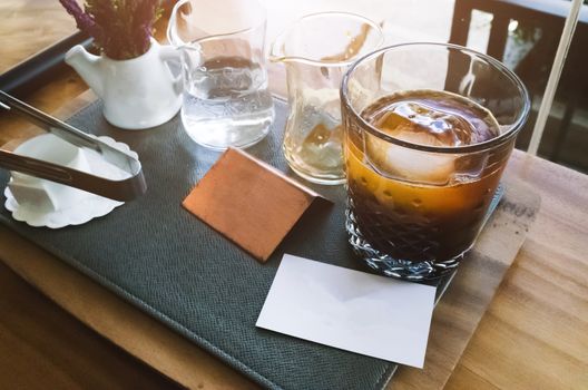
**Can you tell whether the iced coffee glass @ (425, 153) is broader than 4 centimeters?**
yep

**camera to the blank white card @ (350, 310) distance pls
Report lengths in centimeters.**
47 centimeters

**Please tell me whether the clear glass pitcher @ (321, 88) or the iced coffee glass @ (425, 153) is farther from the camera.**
the clear glass pitcher

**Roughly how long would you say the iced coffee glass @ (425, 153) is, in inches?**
5 inches

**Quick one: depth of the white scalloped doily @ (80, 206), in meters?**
0.53 meters

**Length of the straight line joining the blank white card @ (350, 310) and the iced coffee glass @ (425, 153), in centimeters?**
9 centimeters

